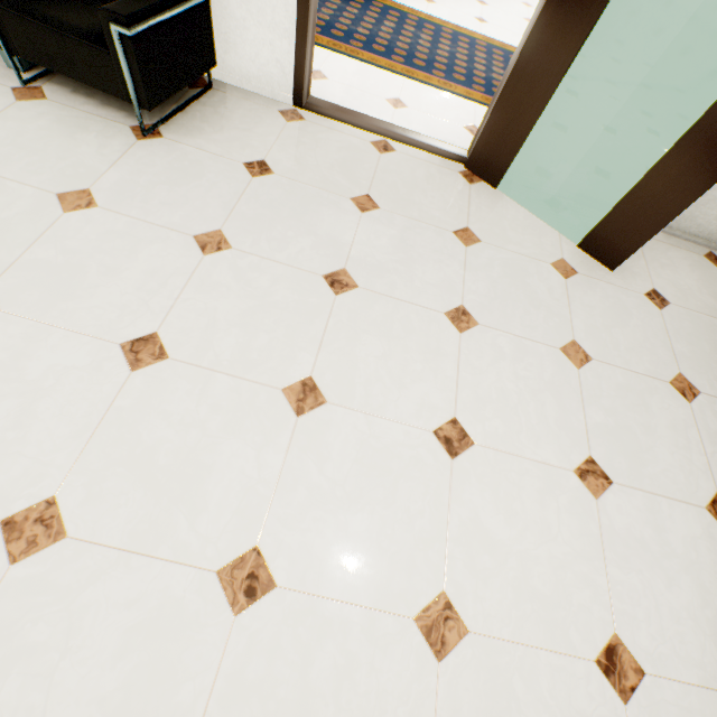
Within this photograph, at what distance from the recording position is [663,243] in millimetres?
3045

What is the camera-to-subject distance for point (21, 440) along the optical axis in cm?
136

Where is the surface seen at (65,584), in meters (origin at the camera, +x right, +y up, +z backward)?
(-0.97, -0.75, -1.19)

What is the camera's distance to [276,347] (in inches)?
70.2

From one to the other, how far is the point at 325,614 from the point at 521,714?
0.78m

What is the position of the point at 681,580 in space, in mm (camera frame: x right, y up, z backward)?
(1478, -1017, -1640)

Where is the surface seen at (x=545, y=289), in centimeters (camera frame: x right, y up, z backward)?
(126, 47, -243)

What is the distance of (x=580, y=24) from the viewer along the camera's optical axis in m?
2.04

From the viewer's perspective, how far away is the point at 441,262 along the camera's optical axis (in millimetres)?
2342

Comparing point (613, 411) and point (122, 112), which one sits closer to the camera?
point (613, 411)

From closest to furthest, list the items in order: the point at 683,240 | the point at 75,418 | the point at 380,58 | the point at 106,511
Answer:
the point at 106,511
the point at 75,418
the point at 683,240
the point at 380,58

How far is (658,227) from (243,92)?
3.16 m

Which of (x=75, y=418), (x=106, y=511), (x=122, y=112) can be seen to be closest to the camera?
(x=106, y=511)

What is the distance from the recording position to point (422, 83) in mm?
3547

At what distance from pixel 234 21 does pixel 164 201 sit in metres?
1.51

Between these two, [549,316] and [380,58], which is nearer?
[549,316]

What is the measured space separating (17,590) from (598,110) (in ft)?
13.0

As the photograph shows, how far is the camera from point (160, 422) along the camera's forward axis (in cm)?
150

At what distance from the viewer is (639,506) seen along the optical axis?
178cm

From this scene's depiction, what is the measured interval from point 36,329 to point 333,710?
1892 millimetres

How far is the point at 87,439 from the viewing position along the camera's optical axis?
141 cm

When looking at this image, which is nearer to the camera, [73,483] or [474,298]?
[73,483]

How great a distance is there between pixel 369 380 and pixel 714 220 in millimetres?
3356
